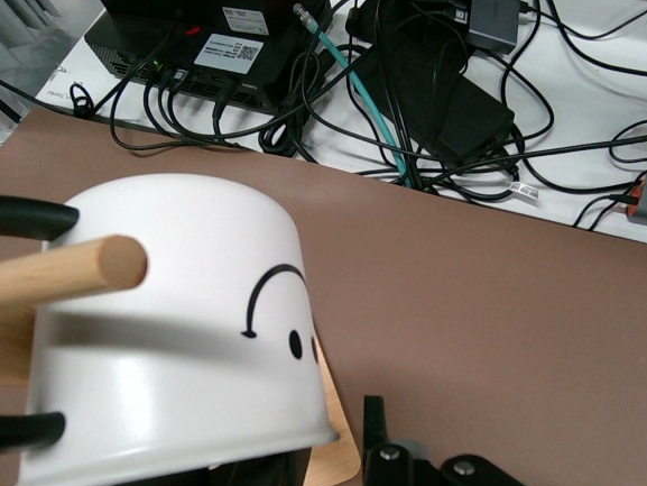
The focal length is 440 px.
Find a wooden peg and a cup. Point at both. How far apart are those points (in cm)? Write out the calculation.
Wooden peg: pixel (79, 271), depth ≈ 7.2 cm
Cup: pixel (169, 336), depth ≈ 10.6 cm
Gap across the image ≈ 1.6 cm
Depth gap = 10.6 − 7.2 = 3.4 cm
Straight-line distance = √(gap across the image² + depth gap²) = √(1.6² + 3.4²) = 3.8 cm
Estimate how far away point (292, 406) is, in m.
0.120
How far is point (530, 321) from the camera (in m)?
0.396
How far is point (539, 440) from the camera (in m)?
0.357
